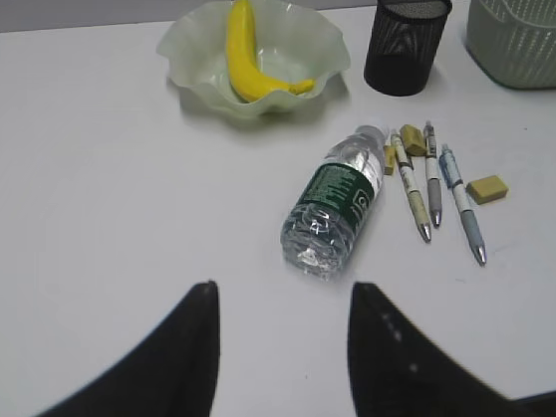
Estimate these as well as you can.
The true width of the bottle is 5.4 cm.
Seen from the camera, of the grey pen near (x=447, y=161) and the bottle the further one is the grey pen.
